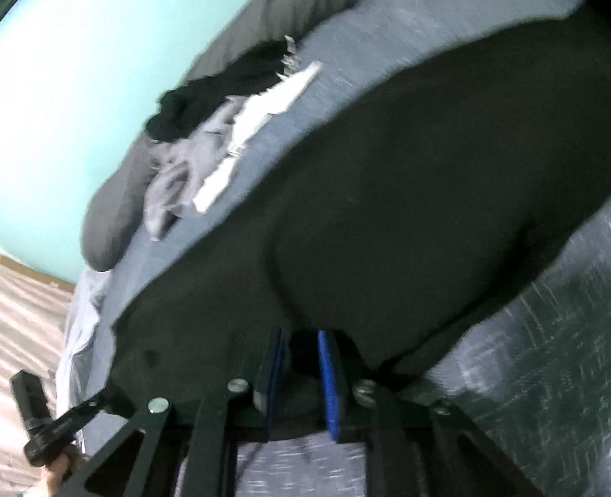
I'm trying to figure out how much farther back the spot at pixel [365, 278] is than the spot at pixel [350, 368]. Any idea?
That's about 2.4 centimeters.
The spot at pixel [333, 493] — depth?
The spot at pixel [333, 493] sits about 8.2 centimeters away.
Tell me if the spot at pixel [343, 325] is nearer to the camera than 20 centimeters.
Yes
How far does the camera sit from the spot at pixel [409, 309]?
The camera is 9.8 centimeters from the spot at pixel [409, 309].
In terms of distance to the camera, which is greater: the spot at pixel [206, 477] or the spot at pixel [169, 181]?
That would be the spot at pixel [169, 181].
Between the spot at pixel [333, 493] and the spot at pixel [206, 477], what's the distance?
Around 8.6 centimeters.
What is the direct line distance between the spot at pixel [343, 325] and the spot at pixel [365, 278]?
Roughly 2.3 centimeters.
